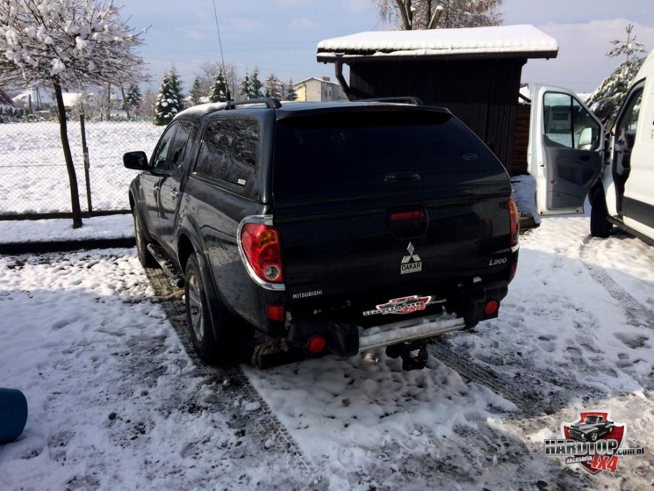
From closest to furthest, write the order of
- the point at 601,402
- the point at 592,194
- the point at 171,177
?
the point at 601,402
the point at 171,177
the point at 592,194

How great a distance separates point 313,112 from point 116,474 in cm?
252

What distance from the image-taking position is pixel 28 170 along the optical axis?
16469 millimetres

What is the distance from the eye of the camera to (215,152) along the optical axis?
3949 mm

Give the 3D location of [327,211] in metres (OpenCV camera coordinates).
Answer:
(0.00, -0.20, 2.95)

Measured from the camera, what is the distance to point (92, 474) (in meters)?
2.87

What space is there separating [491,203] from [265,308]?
67.5 inches

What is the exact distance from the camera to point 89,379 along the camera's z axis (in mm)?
3965

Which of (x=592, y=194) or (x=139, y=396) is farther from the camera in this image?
(x=592, y=194)

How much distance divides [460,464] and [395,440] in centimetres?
41

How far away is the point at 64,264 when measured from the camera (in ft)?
23.5

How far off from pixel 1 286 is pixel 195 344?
358 centimetres

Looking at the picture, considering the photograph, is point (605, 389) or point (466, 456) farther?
point (605, 389)

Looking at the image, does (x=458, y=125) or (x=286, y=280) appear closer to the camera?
(x=286, y=280)

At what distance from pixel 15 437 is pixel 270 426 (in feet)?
5.27

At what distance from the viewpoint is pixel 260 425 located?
130 inches

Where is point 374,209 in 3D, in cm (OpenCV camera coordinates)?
(30, -22, 306)

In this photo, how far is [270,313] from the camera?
9.64 ft

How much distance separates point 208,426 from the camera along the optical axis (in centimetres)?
330

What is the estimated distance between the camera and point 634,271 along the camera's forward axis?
244 inches

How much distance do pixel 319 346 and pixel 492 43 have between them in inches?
403

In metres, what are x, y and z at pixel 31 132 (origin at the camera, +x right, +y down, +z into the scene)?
(-15.23, -5.79, 25.42)

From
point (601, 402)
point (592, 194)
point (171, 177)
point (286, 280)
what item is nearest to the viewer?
point (286, 280)
